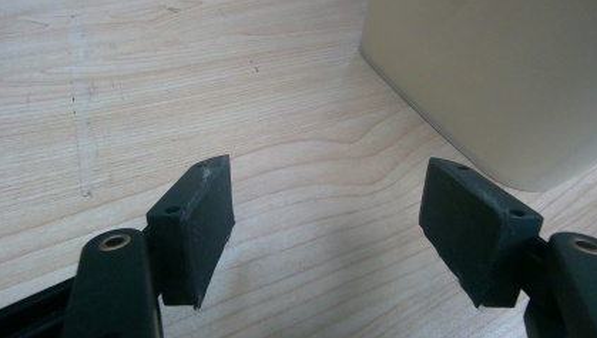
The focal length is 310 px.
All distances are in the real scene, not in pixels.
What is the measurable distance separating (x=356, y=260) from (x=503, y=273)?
5.6cm

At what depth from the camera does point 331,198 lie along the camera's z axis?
0.134m

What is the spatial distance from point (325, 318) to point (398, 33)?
14.0 cm

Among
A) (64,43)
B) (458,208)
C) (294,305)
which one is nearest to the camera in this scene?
(458,208)

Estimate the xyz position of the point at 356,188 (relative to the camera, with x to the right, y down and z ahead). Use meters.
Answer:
(0.026, 0.009, 0.138)

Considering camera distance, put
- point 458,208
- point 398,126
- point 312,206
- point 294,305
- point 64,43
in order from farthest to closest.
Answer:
point 64,43 → point 398,126 → point 312,206 → point 294,305 → point 458,208

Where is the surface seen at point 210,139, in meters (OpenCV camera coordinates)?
(-0.043, -0.015, 0.150)

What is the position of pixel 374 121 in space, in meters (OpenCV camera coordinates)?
(0.040, -0.025, 0.162)

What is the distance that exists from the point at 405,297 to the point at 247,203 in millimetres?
71

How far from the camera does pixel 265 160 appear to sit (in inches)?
5.68

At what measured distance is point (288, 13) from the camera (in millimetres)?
220

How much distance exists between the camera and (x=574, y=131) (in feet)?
0.365

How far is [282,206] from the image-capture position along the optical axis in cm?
13.1

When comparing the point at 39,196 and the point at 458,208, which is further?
the point at 39,196

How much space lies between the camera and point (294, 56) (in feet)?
0.627

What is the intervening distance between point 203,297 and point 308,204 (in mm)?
65

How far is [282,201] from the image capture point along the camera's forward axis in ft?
0.434

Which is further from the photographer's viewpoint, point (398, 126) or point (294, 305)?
point (398, 126)

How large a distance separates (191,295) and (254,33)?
177mm

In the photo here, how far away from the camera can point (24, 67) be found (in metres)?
0.173

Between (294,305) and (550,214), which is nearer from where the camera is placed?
(294,305)

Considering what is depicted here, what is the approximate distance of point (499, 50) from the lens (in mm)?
117

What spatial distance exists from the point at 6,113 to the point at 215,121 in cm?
10.3
